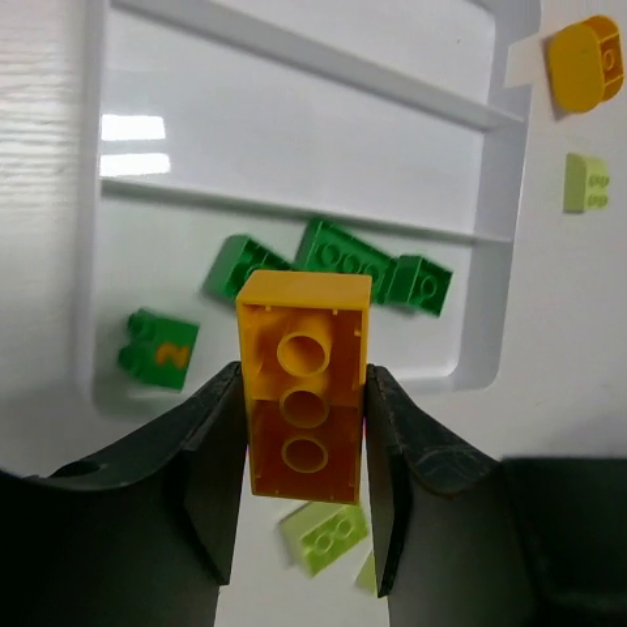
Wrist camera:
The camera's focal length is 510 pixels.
So the gripper opens to 0.7 inches. Is the small green brick seen at (x=587, y=173) narrow enough for it? True or false? -> false
Is the small dark green lego seen at (x=157, y=353) too wide for a parallel gripper with a 0.5 inches stroke? True or false? -> true
State whether the small dark green lego seen at (x=157, y=353) lies to the right or left of the small green brick seen at (x=587, y=173) as seen in the image. -> left
The small green brick seen at (x=587, y=173) stays put while the small dark green lego seen at (x=157, y=353) is moved to it. Is that move closer to the camera or farther from the camera? -> farther
is the small dark green lego seen at (x=157, y=353) down or up from the small green brick seen at (x=587, y=173) in the frame -> down
